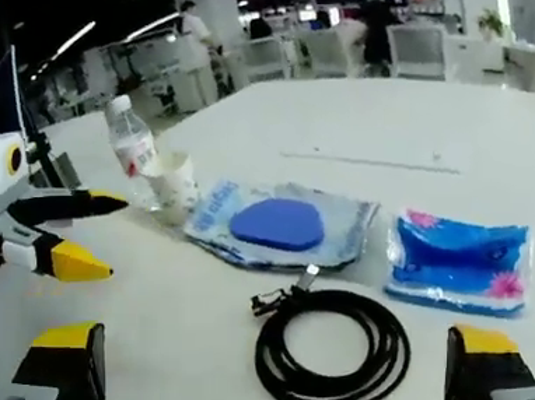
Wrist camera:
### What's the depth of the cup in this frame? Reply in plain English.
34.5 cm or so.

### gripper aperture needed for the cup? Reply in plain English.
The cup: about 5.2 cm.

